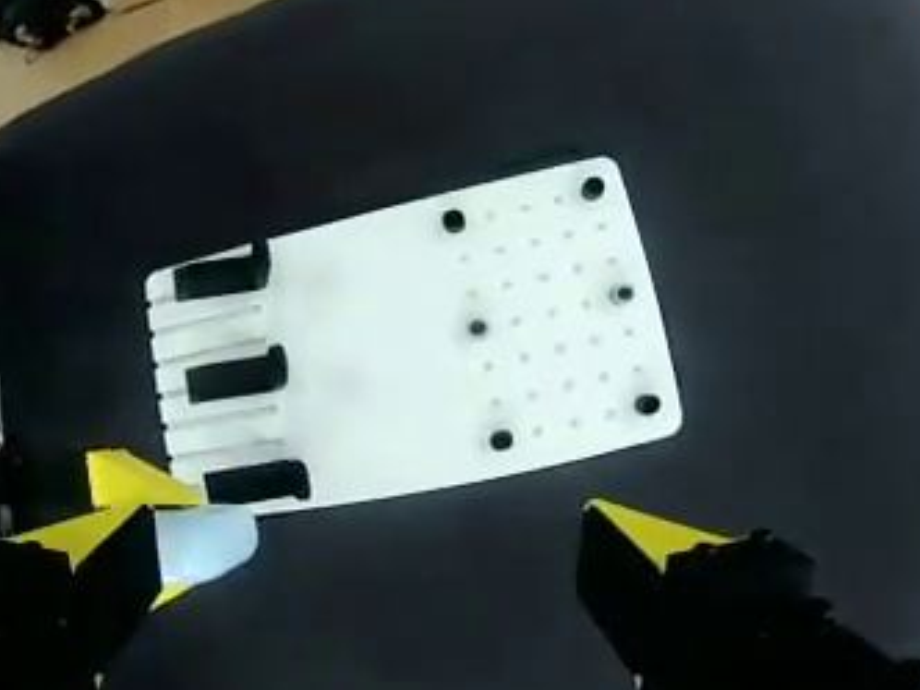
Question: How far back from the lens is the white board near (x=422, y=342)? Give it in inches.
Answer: I'd estimate 12.5 in.

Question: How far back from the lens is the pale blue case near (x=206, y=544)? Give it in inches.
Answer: I'd estimate 6.4 in.

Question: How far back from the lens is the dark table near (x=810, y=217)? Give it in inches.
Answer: I'd estimate 11.3 in.

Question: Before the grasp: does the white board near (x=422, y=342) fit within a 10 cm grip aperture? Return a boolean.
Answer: false

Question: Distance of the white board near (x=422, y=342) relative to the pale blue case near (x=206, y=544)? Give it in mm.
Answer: I get 179 mm.

